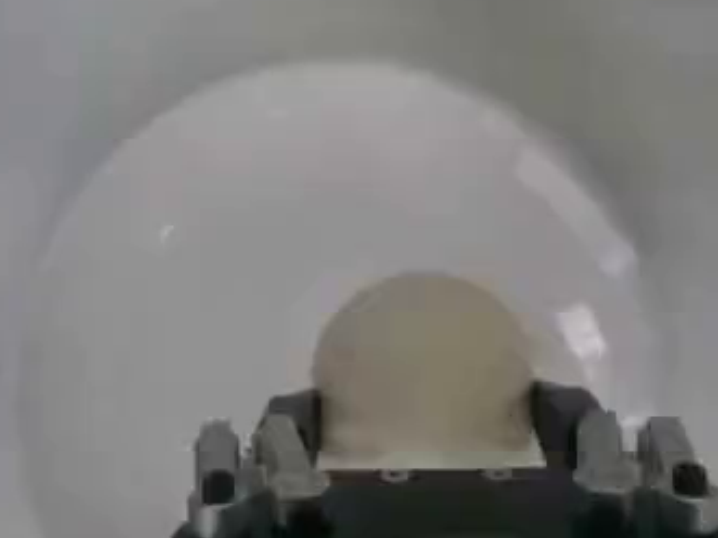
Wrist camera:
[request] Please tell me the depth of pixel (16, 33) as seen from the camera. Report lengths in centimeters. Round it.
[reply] about 35 centimeters
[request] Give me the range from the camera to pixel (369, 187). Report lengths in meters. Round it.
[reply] about 0.35 meters
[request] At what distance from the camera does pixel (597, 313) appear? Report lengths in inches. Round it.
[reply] about 14 inches
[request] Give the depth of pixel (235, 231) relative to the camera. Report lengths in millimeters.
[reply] about 349 millimeters
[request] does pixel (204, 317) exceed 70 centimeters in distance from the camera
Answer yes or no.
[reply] no
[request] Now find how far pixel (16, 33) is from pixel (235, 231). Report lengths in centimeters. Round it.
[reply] about 14 centimeters
